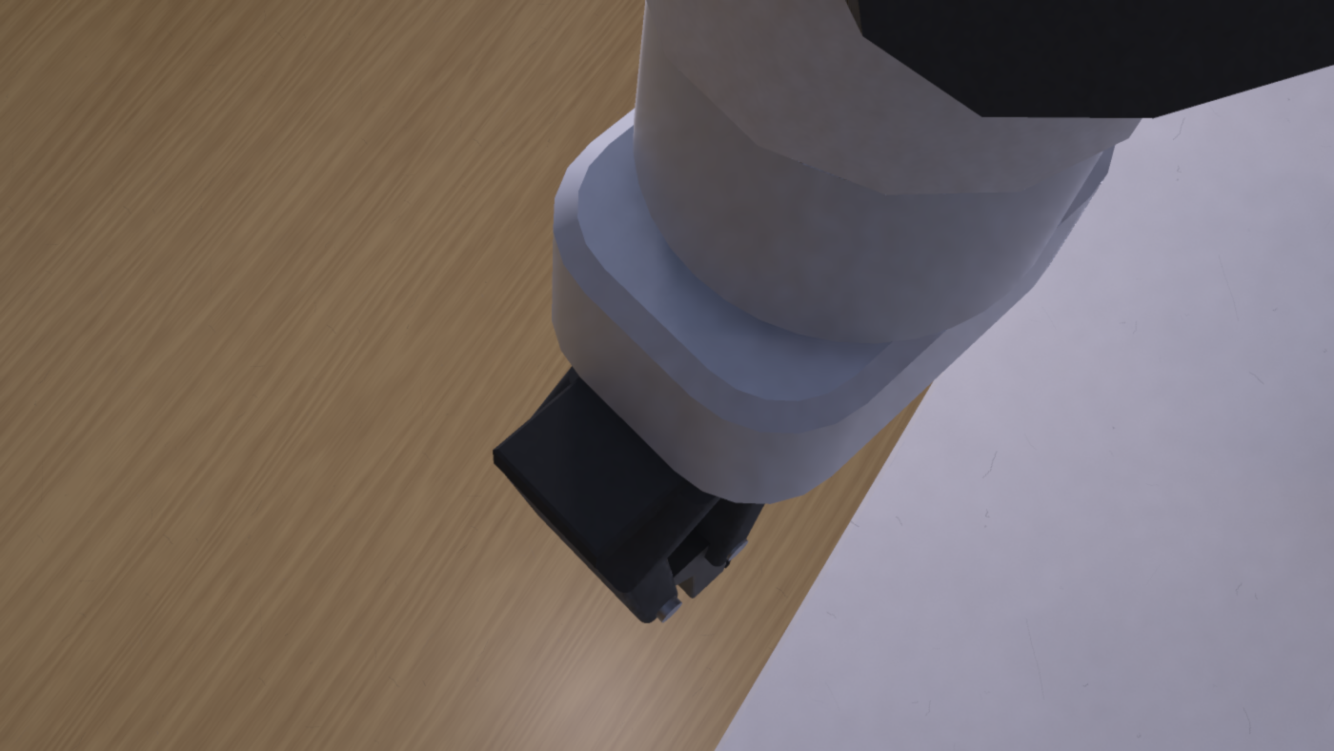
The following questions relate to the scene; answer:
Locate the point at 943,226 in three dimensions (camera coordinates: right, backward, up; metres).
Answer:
(0.027, -0.161, 0.015)

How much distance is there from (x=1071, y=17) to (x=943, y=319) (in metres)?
0.088

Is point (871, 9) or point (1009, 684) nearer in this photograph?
point (871, 9)

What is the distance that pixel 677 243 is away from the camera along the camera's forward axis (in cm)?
18.6

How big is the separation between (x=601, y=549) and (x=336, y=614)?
103.9 centimetres

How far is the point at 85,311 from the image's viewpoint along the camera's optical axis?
1.308 meters

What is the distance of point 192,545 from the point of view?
122.9 centimetres

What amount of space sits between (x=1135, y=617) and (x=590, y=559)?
39.8cm

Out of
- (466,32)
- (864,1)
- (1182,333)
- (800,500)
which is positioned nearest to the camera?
(864,1)

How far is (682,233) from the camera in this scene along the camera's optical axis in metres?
0.183

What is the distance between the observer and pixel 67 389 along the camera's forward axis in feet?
4.199

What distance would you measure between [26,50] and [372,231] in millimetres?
360

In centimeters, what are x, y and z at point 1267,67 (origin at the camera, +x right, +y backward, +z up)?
(4.2, -11.3, 2.1)

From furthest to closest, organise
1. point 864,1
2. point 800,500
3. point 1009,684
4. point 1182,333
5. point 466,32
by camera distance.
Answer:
1. point 466,32
2. point 800,500
3. point 1182,333
4. point 1009,684
5. point 864,1

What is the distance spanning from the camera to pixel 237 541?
1.231 m

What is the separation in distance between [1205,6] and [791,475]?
4.22 inches

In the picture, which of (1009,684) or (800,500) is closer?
(1009,684)

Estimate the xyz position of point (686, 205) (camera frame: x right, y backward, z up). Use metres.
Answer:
(0.002, -0.177, 0.019)

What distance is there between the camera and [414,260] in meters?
1.334

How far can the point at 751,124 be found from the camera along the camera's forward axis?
150 millimetres

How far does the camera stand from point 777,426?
18.7 centimetres

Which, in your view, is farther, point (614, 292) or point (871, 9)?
point (614, 292)

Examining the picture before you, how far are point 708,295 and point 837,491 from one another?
108.1 centimetres
